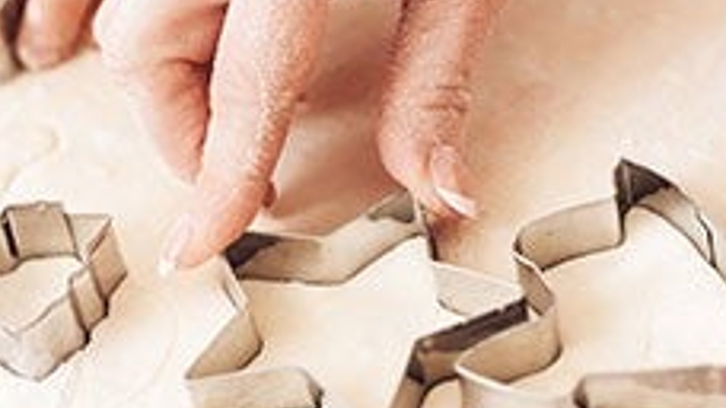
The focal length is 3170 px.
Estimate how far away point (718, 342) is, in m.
0.675
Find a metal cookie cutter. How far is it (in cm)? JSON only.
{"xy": [329, 269], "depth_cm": 70.4}
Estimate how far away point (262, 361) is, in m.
0.690
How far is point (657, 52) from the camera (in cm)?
75.0
